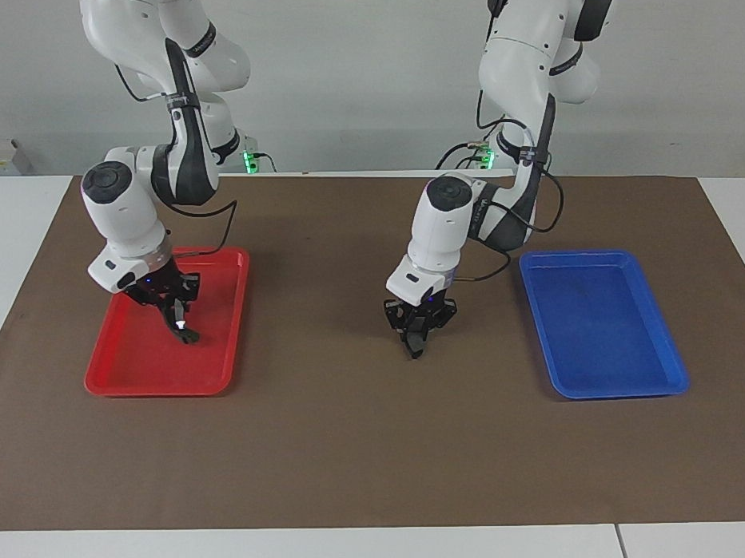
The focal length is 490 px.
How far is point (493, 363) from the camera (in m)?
0.955
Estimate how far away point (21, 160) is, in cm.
189.9
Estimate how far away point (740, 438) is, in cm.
87.9
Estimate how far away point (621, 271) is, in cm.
107.8
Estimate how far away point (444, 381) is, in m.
0.931
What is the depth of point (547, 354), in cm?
94.2
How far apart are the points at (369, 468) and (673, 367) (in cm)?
60.7
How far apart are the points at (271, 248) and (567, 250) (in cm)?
65.9
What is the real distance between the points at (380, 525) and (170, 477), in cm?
35.9
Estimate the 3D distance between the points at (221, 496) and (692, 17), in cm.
192.8
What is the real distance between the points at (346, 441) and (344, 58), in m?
1.287
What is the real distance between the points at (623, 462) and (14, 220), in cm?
137.2
